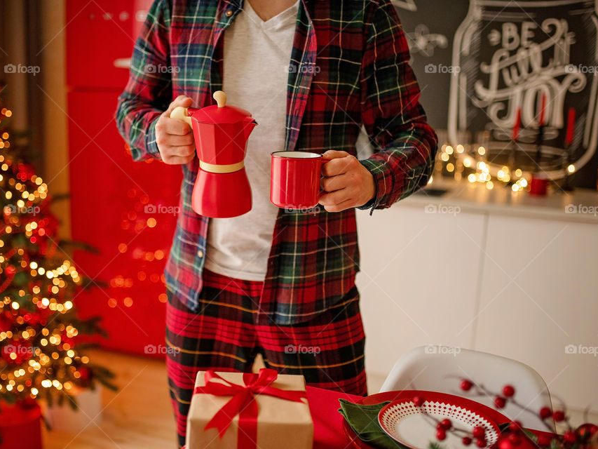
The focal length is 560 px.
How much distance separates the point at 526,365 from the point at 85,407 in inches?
67.3

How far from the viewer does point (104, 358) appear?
275 cm

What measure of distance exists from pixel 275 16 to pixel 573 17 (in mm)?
1924

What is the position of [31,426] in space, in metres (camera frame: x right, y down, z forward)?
(-0.94, 0.70, 1.94)

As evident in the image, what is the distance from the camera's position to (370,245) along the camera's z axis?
8.22 feet

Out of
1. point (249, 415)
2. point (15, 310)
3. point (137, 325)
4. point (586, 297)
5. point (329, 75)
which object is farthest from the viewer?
point (137, 325)

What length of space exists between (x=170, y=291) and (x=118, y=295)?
149 centimetres

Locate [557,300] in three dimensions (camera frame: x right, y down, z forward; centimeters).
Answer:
(105, 31, 230)

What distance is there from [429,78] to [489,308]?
116 centimetres

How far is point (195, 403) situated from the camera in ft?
2.58

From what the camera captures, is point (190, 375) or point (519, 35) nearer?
point (190, 375)

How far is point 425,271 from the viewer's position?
7.98 feet

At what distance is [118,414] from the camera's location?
90.7 inches

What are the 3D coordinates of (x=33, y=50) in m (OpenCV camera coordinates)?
(-1.24, -0.81, 2.59)

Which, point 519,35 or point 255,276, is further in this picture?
point 519,35

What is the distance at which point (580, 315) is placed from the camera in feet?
7.48

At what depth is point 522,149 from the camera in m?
2.67

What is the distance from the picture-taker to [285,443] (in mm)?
778

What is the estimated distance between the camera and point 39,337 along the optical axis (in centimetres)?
192

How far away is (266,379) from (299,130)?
529 millimetres

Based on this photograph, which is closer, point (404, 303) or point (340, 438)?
point (340, 438)

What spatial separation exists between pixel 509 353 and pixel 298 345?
1.50 meters

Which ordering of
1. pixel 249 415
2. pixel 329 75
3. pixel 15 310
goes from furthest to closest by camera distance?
pixel 15 310, pixel 329 75, pixel 249 415
